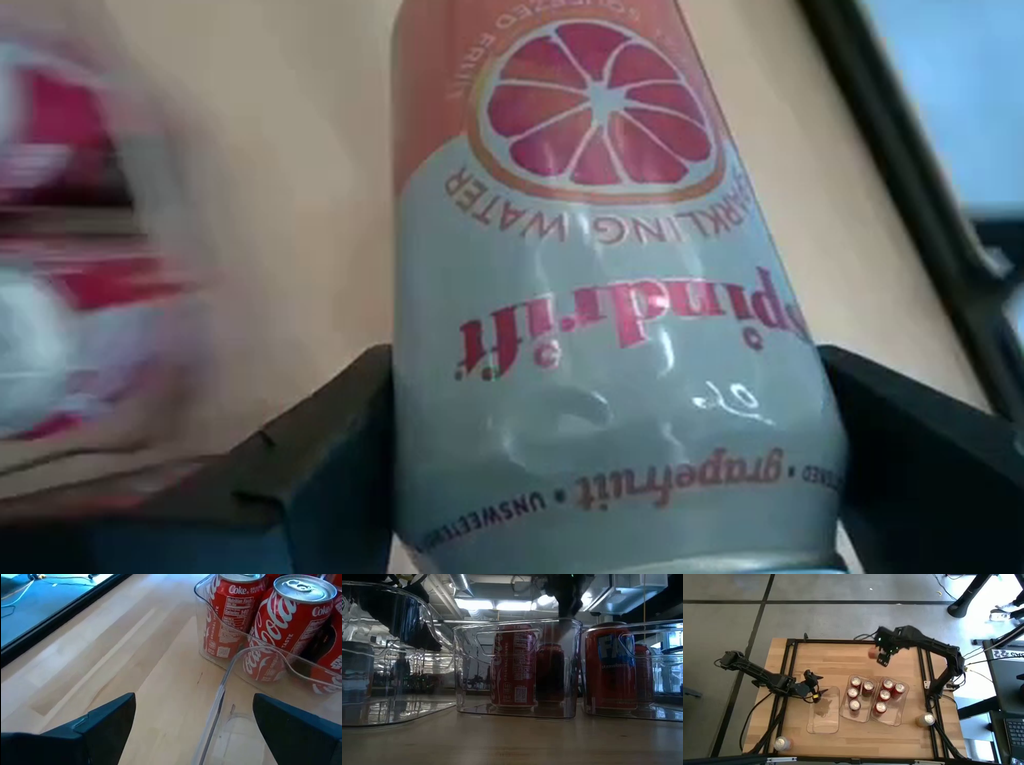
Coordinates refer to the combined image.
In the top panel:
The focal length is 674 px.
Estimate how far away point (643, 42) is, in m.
0.107
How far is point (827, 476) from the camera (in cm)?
8.1
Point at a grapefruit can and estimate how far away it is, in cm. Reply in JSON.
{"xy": [612, 275], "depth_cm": 8.4}
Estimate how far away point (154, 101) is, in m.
0.319
